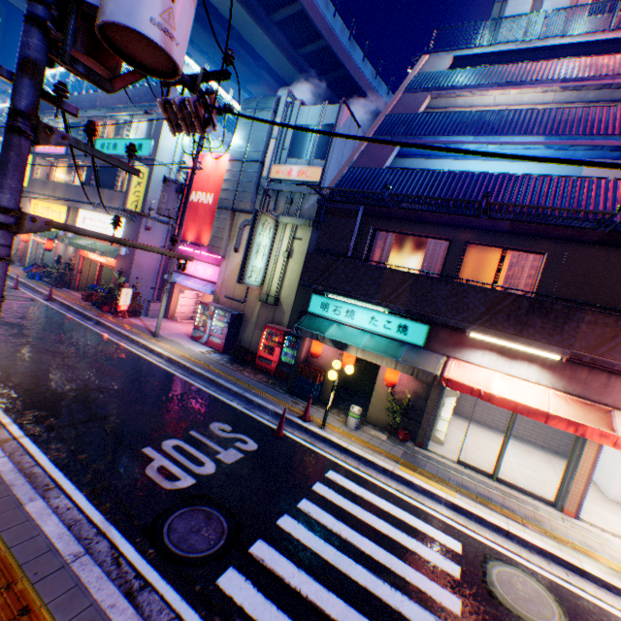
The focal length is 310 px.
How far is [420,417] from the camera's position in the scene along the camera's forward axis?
1058 cm

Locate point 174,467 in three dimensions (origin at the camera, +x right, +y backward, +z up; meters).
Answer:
(-2.91, -6.62, -3.34)

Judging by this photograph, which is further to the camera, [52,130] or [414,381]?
[414,381]

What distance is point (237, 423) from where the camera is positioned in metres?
9.17

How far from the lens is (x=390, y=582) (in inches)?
205

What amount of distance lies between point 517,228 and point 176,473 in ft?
34.6

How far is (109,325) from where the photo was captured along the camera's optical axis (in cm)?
1488

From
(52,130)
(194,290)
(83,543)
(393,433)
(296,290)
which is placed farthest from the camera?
(194,290)

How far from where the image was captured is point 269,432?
9156 millimetres

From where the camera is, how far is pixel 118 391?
9.23 meters

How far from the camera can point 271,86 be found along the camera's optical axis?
109 feet

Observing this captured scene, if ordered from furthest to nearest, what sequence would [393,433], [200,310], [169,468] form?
1. [200,310]
2. [393,433]
3. [169,468]

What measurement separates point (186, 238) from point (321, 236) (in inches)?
405

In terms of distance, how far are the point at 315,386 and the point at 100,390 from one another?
6.85 metres

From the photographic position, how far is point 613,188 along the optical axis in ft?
25.8

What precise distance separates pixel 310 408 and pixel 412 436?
3.62m

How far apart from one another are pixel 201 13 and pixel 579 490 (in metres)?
38.5

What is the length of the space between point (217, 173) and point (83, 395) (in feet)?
42.5

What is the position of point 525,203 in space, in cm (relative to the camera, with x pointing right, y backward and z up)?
(575, -830, 287)

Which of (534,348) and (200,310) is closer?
(534,348)

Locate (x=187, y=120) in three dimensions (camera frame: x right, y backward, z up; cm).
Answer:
(-175, -442, 270)

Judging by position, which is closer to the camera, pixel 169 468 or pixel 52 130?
pixel 52 130

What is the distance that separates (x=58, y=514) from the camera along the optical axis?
485 cm
